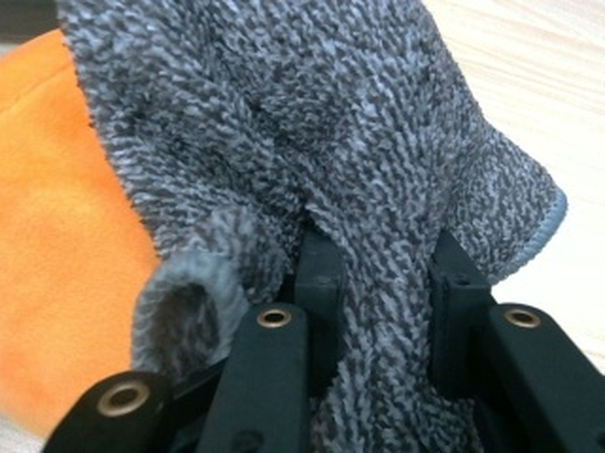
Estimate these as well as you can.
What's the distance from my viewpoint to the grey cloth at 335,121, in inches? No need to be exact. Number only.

3

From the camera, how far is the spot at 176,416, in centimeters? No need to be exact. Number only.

6

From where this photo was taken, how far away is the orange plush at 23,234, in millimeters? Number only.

98

